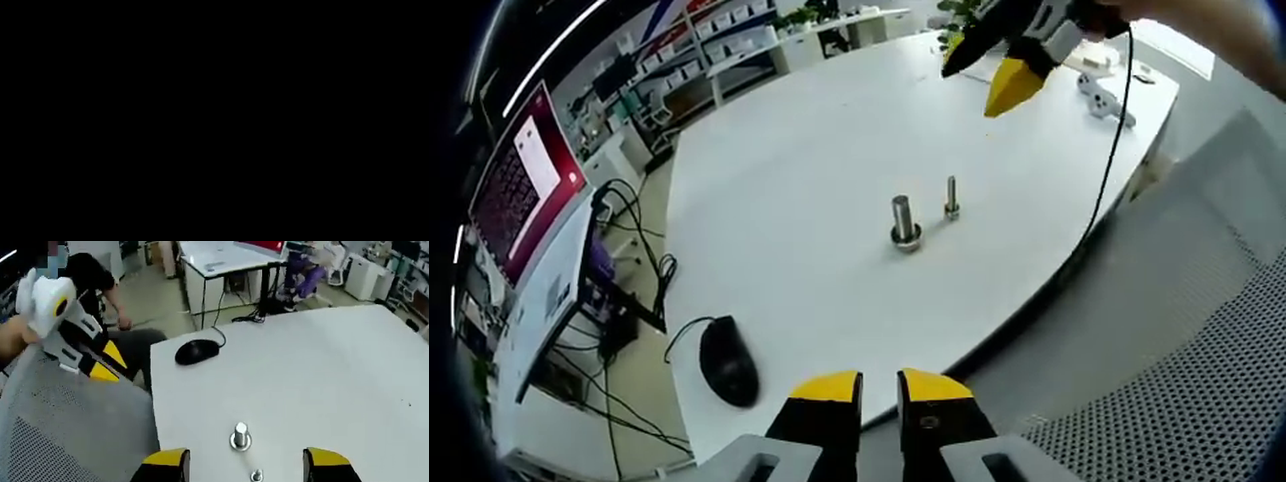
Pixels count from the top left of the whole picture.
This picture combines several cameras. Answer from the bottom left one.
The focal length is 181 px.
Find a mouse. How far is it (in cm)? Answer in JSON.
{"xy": [197, 351], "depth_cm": 41.7}
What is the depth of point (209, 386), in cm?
37.7
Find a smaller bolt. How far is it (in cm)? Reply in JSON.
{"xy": [256, 475], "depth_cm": 25.5}
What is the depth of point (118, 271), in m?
3.07
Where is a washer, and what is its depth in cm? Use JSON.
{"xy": [240, 443], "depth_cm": 27.1}
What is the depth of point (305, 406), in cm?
34.0
